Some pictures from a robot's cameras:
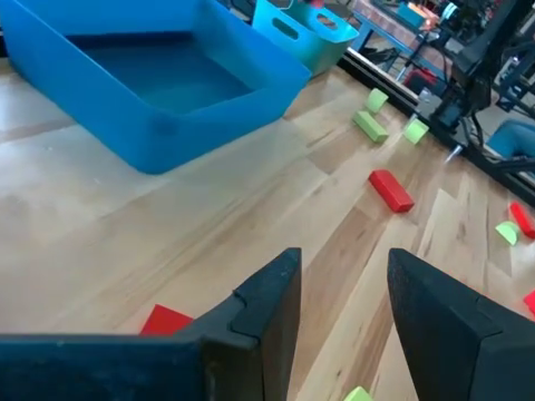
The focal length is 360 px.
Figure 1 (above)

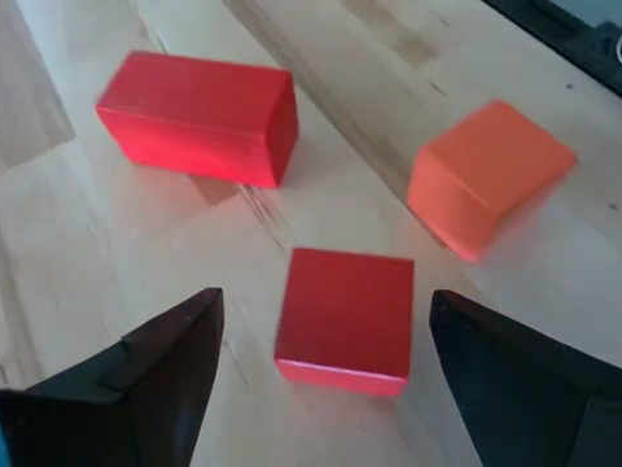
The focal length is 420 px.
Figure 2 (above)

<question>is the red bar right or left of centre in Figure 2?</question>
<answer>left</answer>
